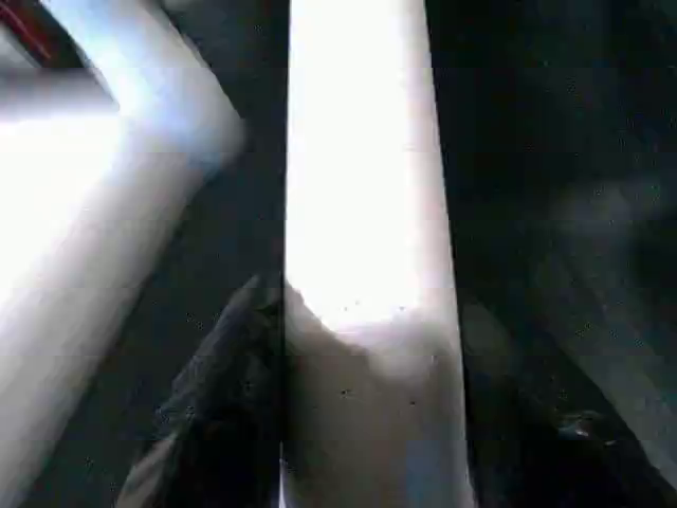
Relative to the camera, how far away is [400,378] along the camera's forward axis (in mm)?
84

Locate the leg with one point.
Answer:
(360,212)

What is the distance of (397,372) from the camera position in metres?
0.084
